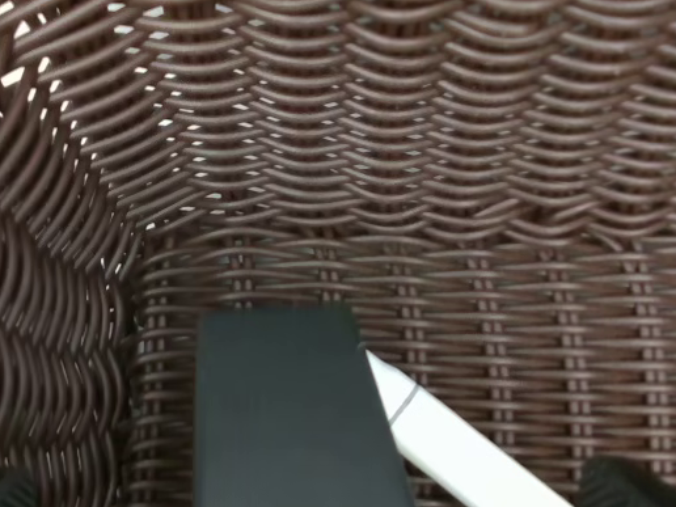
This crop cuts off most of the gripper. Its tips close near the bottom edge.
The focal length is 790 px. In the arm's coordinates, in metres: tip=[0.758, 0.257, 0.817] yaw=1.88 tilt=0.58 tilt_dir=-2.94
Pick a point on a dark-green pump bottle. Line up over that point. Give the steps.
Dark-green pump bottle: at (296, 447)
Spot straight below the gripper: (305, 488)
Gap right in the image ≈ -0.001 m
Gap up in the image ≈ 0.006 m
Image right, in the arm's axes = (cos(yaw), sin(yaw)) = (cos(1.88), sin(1.88)) = (-0.304, 0.953)
Image up, in the arm's axes = (-sin(yaw), cos(yaw)) = (-0.953, -0.304)
Move = gap right * image right + gap up * image up = -0.001 * (-0.304, 0.953) + 0.006 * (-0.953, -0.304) = (-0.005, -0.003) m
Target = tip + move = (0.758, 0.257) + (-0.005, -0.003) = (0.753, 0.254) m
Length of the move = sqrt((-0.005)^2 + (-0.003)^2) = 0.006 m
Already lined up (within 0.02 m)? 0.006 < 0.02, so yes
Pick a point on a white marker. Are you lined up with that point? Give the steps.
White marker: at (474, 467)
Spot straight below the gripper: (305, 488)
Gap right in the image ≈ 0.046 m
Gap up in the image ≈ 0.001 m
Image right, in the arm's axes = (cos(yaw), sin(yaw)) = (cos(1.88), sin(1.88)) = (-0.304, 0.953)
Image up, in the arm's axes = (-sin(yaw), cos(yaw)) = (-0.953, -0.304)
Move = gap right * image right + gap up * image up = 0.046 * (-0.304, 0.953) + 0.001 * (-0.953, -0.304) = (-0.015, 0.044) m
Target = tip + move = (0.758, 0.257) + (-0.015, 0.044) = (0.743, 0.301) m
Length of the move = sqrt((-0.015)^2 + 0.044^2) = 0.046 m
Lined up (within 0.02 m)? 0.046 >= 0.02, so no
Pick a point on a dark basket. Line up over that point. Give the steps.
Dark basket: at (383, 132)
Spot straight below the gripper: (305, 488)
Gap right in the image ≈ 0.024 m
Gap up in the image ≈ 0.077 m
Image right, in the arm's axes = (cos(yaw), sin(yaw)) = (cos(1.88), sin(1.88)) = (-0.304, 0.953)
Image up, in the arm's axes = (-sin(yaw), cos(yaw)) = (-0.953, -0.304)
Move = gap right * image right + gap up * image up = 0.024 * (-0.304, 0.953) + 0.077 * (-0.953, -0.304) = (-0.081, -0.001) m
Target = tip + move = (0.758, 0.257) + (-0.081, -0.001) = (0.677, 0.256) m
Length of the move = sqrt((-0.081)^2 + (-0.001)^2) = 0.081 m
Already lined up (within 0.02 m)? 0.081 >= 0.02, so no
